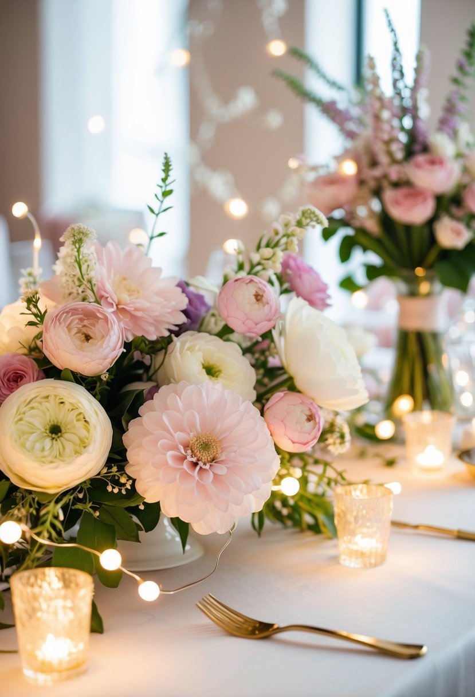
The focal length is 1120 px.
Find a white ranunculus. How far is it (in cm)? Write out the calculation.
Location: (319, 357)
Endpoints: (288, 305), (354, 407)
Size in pixels = √((354 − 288)² + (407 − 305)²) = 121 px
Actual size ≈ 10.4 cm
Depth = focal length × actual size ÷ size in pixels = 1120 × 10.4 ÷ 121 = 96.3 cm
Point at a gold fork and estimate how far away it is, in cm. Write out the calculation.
Location: (267, 629)
Endpoints: (196, 606), (426, 652)
Size in pixels = √((426 − 196)² + (652 − 606)²) = 235 px
Actual size ≈ 17.7 cm
Depth = focal length × actual size ÷ size in pixels = 1120 × 17.7 ÷ 235 = 84.4 cm
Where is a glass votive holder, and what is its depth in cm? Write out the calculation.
Location: (52, 622)
Endpoints: (51, 567), (54, 682)
Size in pixels = √((54 − 51)² + (682 − 567)²) = 115 px
Actual size ≈ 8.0 cm
Depth = focal length × actual size ÷ size in pixels = 1120 × 8.0 ÷ 115 = 77.9 cm
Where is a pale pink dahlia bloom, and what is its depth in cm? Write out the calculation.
Location: (201, 454)
Endpoints: (141, 407), (262, 504)
Size in pixels = √((262 − 141)² + (504 − 407)²) = 155 px
Actual size ≈ 11.8 cm
Depth = focal length × actual size ÷ size in pixels = 1120 × 11.8 ÷ 155 = 85.3 cm
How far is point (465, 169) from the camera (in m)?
1.405
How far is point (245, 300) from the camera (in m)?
0.936
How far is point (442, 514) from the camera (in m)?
1.116
